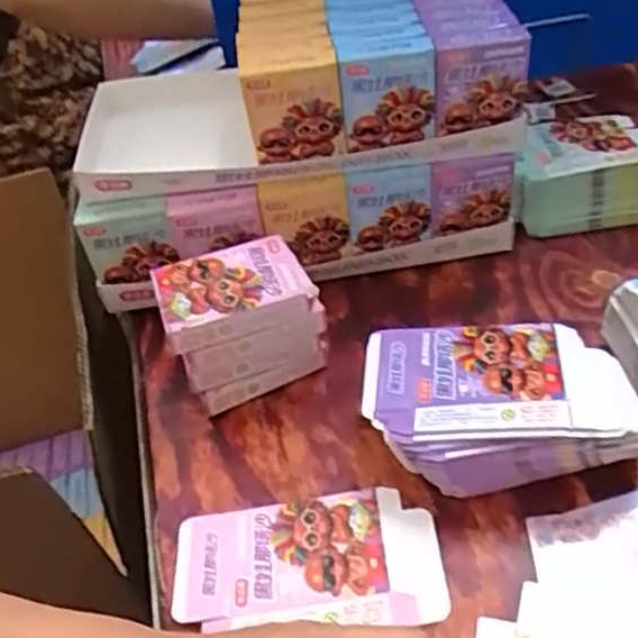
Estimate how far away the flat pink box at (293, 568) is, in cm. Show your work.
Endpoints: (176, 563), (441, 556)
Actual span: about 15.3 cm
Span in the image = sqrt((441 - 176)^2 + (563 - 556)^2) = 265 px
Focal length: about 710 px
Distance = focal length * actual span / span in the image = 710 * 15.3 / 265 = 41.0 cm
